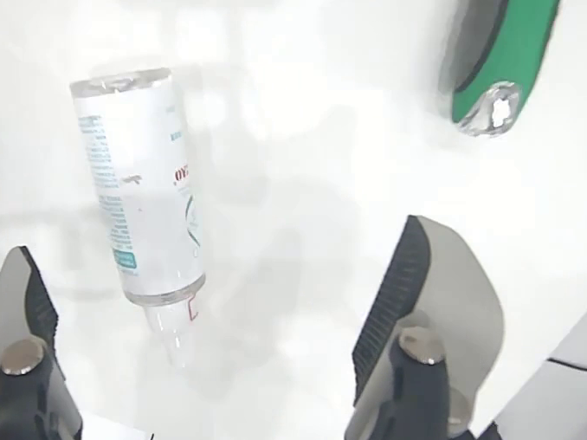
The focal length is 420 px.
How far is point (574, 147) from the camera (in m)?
0.176
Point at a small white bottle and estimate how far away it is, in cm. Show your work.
Pixel: (142, 191)
Opposite edges: (105, 224), (197, 204)
Size in the image = √((197 - 105)² + (224 - 204)²) = 94 px
Actual size ≈ 4.0 cm
Depth = focal length × actual size / size in the image = 420 × 4.0 / 94 = 17.9 cm
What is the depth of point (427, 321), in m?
0.088
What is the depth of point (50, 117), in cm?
19.1
